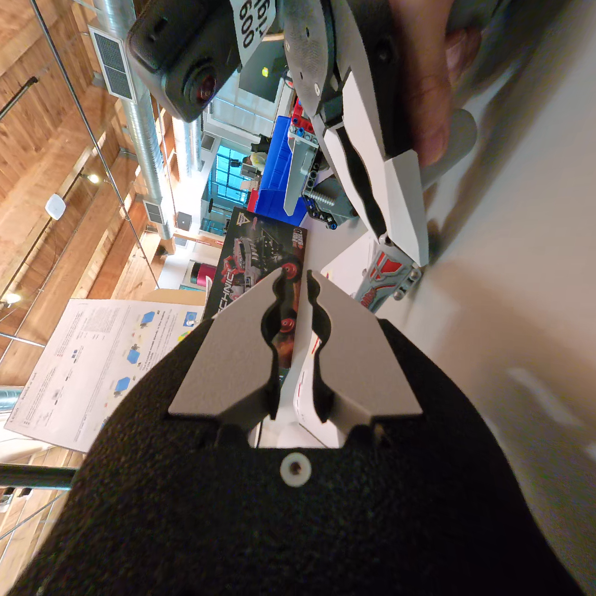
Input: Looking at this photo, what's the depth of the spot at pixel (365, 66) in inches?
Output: Close to 4.0 inches.
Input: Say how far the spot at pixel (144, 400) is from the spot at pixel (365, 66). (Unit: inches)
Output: They're about 5.6 inches apart.
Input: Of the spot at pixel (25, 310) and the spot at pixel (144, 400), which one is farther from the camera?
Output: The spot at pixel (25, 310) lies farther out.
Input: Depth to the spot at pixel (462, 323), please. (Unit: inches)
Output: Depth: 4.8 inches.
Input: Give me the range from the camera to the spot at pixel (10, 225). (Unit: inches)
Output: Close to 108.1 inches.
